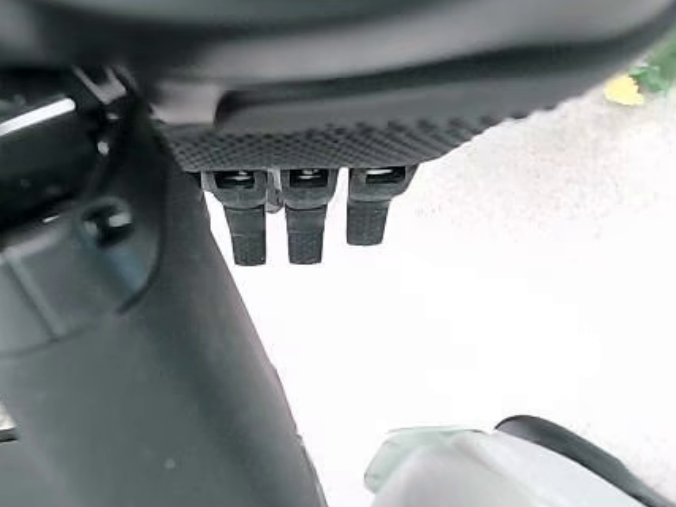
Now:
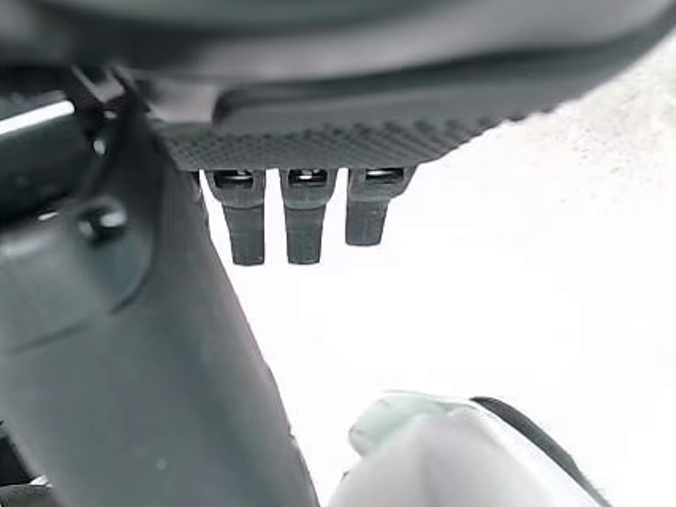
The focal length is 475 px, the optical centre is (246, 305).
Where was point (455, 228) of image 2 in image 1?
[434, 268]
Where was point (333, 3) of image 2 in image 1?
on the gripper
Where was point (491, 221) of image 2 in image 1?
[464, 254]
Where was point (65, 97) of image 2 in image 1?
on the gripper
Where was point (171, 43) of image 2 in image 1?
on the gripper
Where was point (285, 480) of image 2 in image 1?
on the gripper
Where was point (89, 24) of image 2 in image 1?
on the gripper
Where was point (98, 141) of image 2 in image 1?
on the gripper
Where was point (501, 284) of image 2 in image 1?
[489, 307]
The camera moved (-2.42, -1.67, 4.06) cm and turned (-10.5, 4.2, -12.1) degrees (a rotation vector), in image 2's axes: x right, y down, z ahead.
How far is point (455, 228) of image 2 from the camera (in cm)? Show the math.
Same point in image 1: (434, 268)
Lens distortion: small
With the camera's turn undone = (434, 268) rotated by (10.5, -4.2, 12.1) degrees = (412, 218)
Disparity in x = 412 - 455 = -43 px
Pixels from centre = 412 - 246 = 166 px
Depth = (focal length * move right - pixels from centre * move ahead) / disparity = (475 * (-2.42) - 166 * 4.06) / (-43) = (-1149.5 - 673.96) / (-43) = -1823.46 / (-43) = 42.4 cm
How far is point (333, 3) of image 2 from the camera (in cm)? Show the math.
Same point in image 1: it moves with the camera, so can't triangulate
Depth by eye ≈ 4.5 cm
